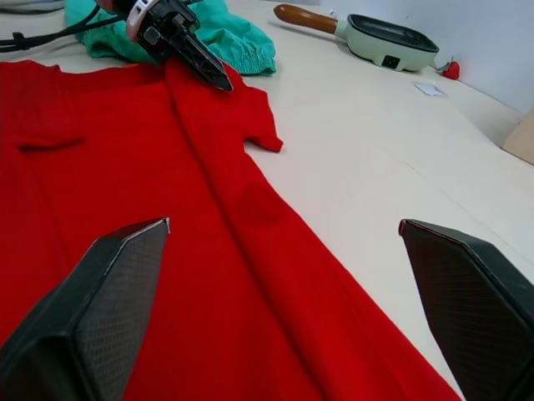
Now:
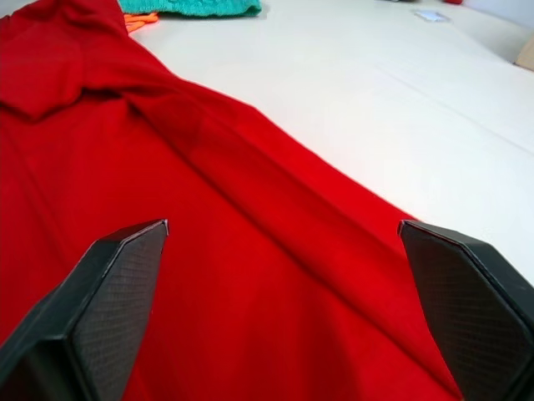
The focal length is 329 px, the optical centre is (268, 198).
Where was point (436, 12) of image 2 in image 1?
[434, 86]
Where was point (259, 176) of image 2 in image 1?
[264, 252]
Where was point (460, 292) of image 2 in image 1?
on the gripper
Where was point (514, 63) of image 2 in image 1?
[501, 148]
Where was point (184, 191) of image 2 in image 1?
[195, 261]
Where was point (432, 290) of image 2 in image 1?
on the gripper
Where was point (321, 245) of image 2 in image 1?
[317, 329]
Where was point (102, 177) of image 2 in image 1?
hidden
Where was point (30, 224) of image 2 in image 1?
[50, 282]
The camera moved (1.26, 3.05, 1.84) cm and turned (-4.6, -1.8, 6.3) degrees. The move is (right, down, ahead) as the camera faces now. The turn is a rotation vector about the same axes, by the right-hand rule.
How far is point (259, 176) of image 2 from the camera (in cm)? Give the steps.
In image 1: (264, 252)
Lens distortion: small
Corrected for the turn = (264, 252) rotated by (4.6, 1.8, -6.3) degrees = (279, 225)
Shift in y = 225 - 176 = 49 px
Pixels from centre = 225 - 198 = 27 px
Depth = (focal length * move down - pixels from centre * move ahead) / shift = (329 * 3.05 - 27 * 1.84) / 49 = (1003.45 - 49.68) / 49 = 953.77 / 49 = 19.5 cm
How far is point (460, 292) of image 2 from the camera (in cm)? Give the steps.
In image 1: it moves with the camera, so can't triangulate
Depth by eye ~ 7.1 cm
